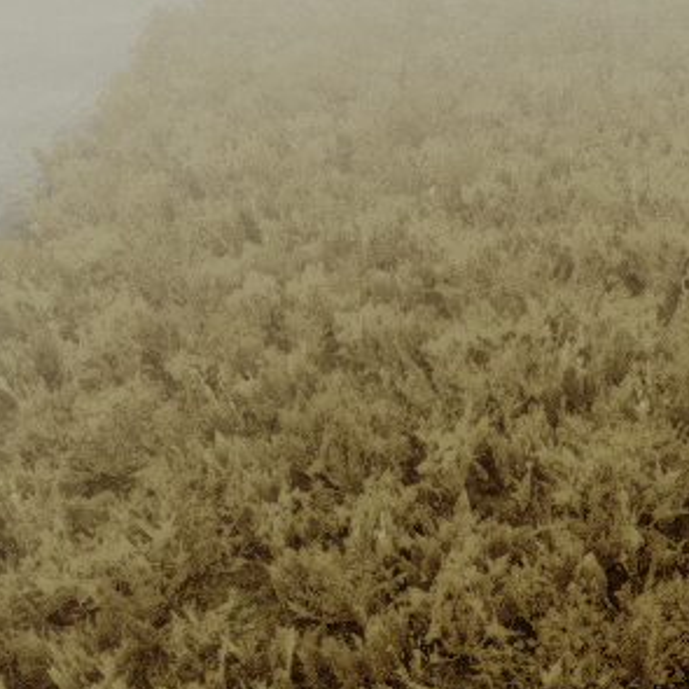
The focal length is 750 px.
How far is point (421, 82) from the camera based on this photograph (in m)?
9.12

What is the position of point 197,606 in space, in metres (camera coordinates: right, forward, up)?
(-0.74, 4.23, -1.41)

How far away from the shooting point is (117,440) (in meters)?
4.71

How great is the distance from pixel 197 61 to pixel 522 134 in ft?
17.7

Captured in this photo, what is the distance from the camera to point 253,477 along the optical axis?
14.6 feet

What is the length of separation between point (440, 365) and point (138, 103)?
21.6ft

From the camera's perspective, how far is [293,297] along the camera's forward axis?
6161mm

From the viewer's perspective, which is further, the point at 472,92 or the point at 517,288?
the point at 472,92

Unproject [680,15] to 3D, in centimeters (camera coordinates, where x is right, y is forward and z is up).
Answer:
(511, 1071, 502)

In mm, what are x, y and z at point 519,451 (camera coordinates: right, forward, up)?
(1069, 4367, -649)

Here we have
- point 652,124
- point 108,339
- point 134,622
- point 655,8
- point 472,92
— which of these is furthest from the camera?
point 655,8

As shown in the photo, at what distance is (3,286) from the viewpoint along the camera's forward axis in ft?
20.0

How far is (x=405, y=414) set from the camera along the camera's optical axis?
5.11 metres

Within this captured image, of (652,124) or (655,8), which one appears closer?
(652,124)

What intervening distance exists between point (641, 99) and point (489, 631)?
23.9 feet

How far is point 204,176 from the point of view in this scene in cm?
837

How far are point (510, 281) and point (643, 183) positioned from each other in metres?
2.13

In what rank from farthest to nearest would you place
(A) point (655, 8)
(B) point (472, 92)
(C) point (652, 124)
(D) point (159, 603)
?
(A) point (655, 8) > (B) point (472, 92) > (C) point (652, 124) > (D) point (159, 603)

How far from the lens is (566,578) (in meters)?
3.66

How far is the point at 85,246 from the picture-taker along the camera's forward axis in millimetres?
7327

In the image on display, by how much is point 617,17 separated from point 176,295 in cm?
815

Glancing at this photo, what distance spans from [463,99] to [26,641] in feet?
23.9

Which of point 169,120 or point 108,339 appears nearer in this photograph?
point 108,339
